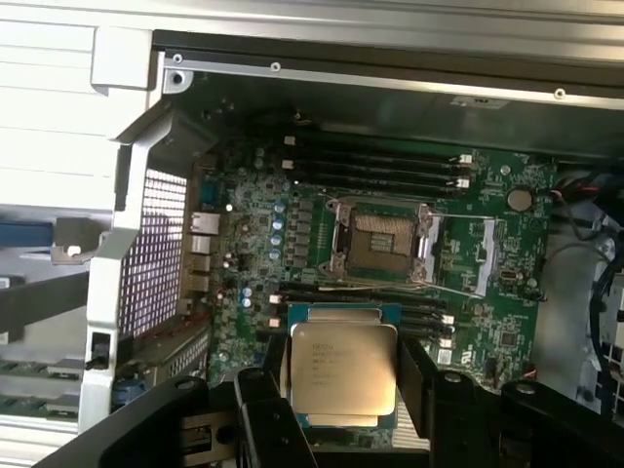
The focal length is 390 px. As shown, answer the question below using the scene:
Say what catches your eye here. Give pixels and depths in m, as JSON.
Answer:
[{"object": "cpu", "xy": [344, 366], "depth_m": 0.135}]

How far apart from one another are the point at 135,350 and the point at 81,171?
22.6cm

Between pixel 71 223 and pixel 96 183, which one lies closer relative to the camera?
pixel 71 223

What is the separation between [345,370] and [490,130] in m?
0.23

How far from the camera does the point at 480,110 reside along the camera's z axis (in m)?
0.24

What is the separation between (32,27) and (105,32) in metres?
0.27

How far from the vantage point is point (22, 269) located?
0.37 m

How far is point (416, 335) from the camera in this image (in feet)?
1.11

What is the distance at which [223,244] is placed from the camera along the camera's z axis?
1.140 feet

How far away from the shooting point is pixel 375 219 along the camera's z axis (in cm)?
33.7

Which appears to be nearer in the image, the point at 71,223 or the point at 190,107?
the point at 190,107

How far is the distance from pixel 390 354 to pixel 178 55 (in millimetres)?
173

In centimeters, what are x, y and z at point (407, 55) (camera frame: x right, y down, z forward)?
(4.6, -8.9, 18.4)

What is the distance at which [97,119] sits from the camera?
0.37m

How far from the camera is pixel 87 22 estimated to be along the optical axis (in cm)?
37.1

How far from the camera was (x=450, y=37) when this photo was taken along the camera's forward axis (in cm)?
34.7

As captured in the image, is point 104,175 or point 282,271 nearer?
point 282,271

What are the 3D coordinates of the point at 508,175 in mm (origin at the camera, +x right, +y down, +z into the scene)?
(171, -54, 331)
